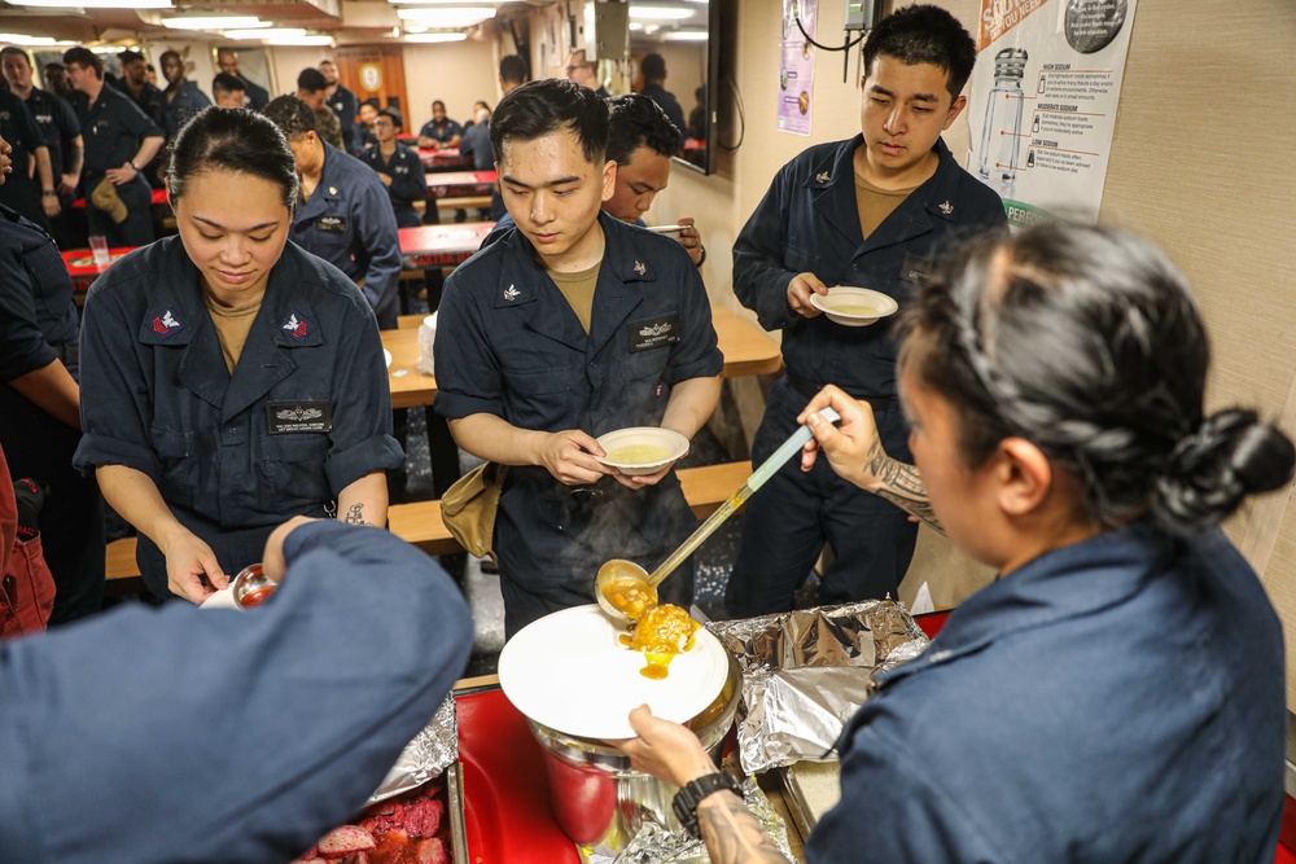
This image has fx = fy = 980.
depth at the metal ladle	4.1 feet.
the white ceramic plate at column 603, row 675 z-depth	3.7 feet.
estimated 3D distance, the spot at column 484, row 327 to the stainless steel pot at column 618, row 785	2.4 feet.
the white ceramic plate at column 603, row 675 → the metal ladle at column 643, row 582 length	0.5 feet.
